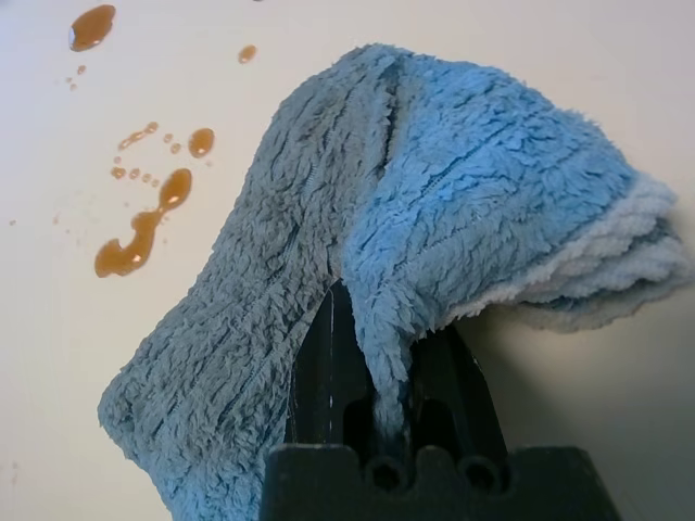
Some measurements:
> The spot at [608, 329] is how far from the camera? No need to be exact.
Seen from the camera, the spot at [608, 329] lies at a depth of 11 centimeters.
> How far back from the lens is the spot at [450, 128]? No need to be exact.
The range from the camera to the spot at [450, 128] is 10 centimeters.
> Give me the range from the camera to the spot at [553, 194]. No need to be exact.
In this image, the depth of the spot at [553, 194] is roughly 9 centimeters.
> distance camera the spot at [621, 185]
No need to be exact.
The distance between the lens and the spot at [621, 185] is 9 centimeters.
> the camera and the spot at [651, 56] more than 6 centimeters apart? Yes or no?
Yes.
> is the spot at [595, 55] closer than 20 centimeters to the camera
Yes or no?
Yes.
